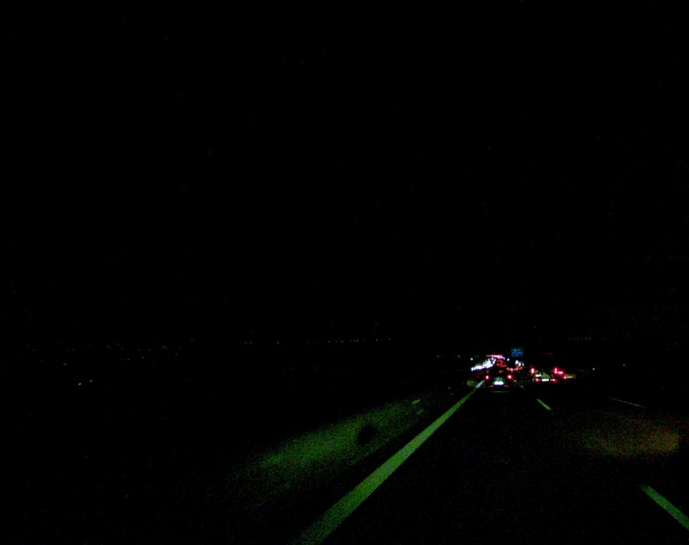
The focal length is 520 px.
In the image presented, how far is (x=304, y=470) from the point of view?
6560mm

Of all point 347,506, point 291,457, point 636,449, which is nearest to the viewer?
point 347,506

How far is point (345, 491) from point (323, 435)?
130 centimetres

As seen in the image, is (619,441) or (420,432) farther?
(420,432)

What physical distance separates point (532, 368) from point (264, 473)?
3453 cm

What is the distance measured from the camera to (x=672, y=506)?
4.53m

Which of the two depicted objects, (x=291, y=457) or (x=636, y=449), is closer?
(x=291, y=457)

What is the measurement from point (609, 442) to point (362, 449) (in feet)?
15.3

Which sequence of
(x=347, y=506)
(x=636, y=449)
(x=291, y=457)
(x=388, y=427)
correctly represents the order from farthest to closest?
(x=388, y=427)
(x=636, y=449)
(x=291, y=457)
(x=347, y=506)

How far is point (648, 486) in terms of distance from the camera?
5366mm

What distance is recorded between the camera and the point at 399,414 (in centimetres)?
1278

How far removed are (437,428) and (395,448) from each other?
325 centimetres

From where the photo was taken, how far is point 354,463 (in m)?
8.11

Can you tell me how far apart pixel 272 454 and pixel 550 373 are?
33723 mm

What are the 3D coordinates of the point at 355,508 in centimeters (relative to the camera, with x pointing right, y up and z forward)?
(6, -250, 550)

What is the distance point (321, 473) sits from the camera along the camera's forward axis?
6868mm

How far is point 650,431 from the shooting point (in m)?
10.1

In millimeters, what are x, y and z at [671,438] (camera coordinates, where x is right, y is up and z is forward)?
(6323, -3134, 8730)

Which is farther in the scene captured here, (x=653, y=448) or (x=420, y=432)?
(x=420, y=432)

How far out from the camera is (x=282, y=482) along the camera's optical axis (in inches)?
235

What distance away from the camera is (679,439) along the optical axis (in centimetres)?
875

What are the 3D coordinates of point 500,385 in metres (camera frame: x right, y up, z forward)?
(9.16, -6.62, 30.06)

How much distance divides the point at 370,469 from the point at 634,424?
7.68 meters
